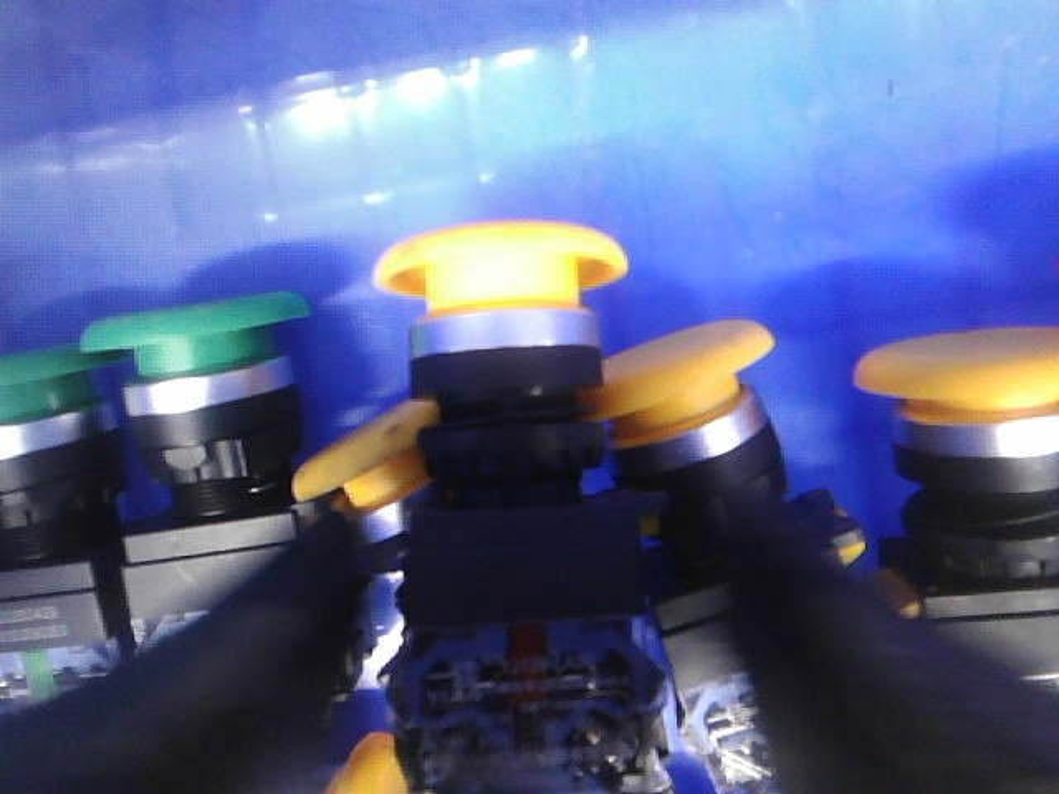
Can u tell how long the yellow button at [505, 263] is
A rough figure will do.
4 centimeters
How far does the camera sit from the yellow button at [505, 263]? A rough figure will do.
11 centimeters
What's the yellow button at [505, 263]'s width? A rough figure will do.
1 centimeter
